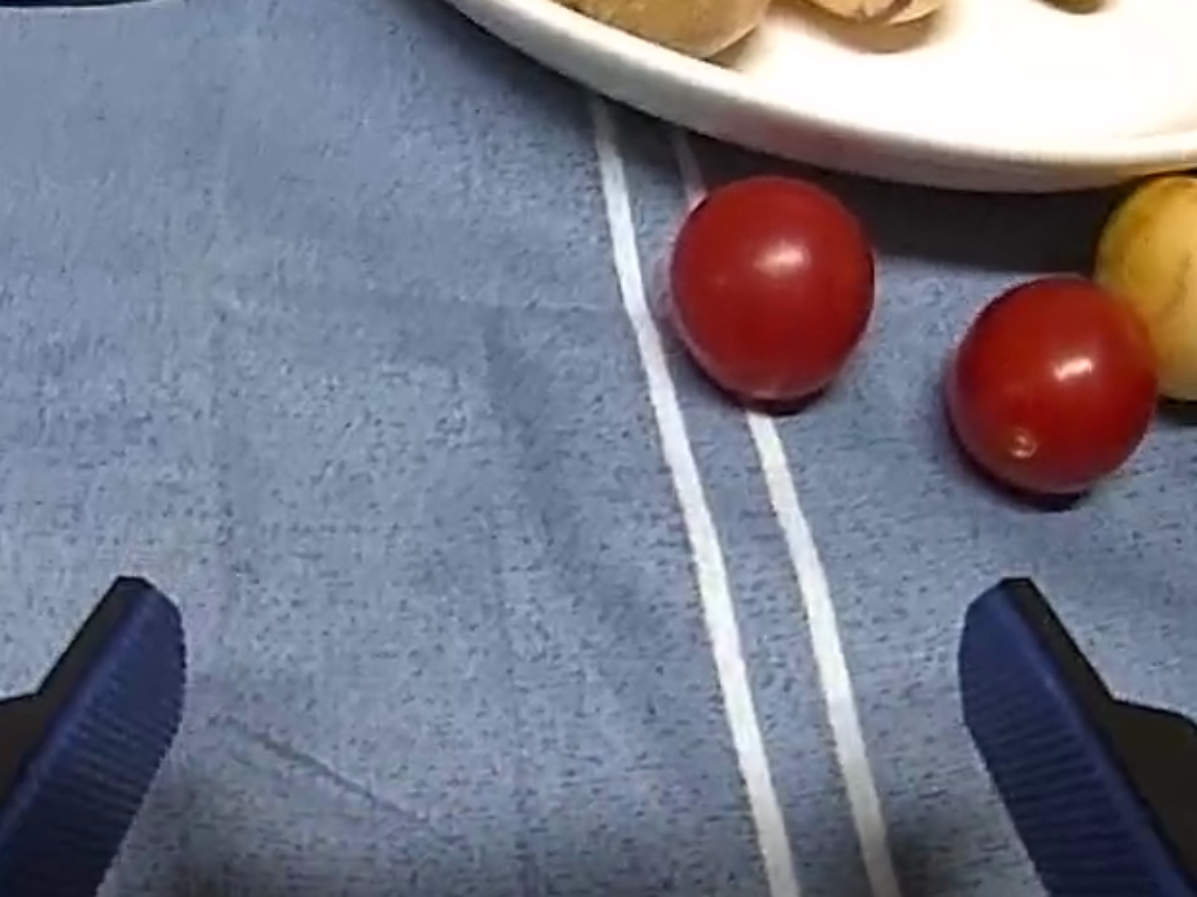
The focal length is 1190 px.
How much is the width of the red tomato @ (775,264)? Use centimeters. Around 2.9 cm across.
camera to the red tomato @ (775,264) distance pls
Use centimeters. 16.3 cm or so.
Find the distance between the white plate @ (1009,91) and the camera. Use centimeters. Somewhere near 21.8 cm.
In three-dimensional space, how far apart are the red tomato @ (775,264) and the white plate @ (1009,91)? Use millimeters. roughly 87 mm
